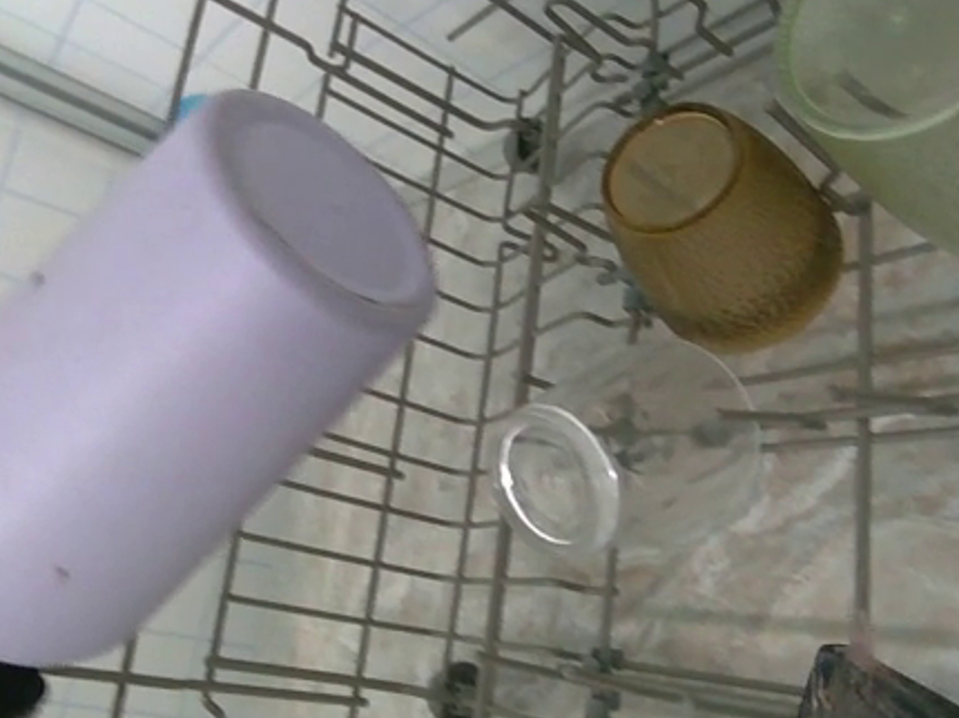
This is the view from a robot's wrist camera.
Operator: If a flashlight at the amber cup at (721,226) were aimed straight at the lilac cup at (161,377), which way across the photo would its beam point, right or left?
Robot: left
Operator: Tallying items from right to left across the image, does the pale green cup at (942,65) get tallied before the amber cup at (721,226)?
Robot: yes
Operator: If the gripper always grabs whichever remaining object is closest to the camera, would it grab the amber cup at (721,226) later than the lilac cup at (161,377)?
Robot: yes
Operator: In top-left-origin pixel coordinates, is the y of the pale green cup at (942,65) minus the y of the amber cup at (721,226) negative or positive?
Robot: negative
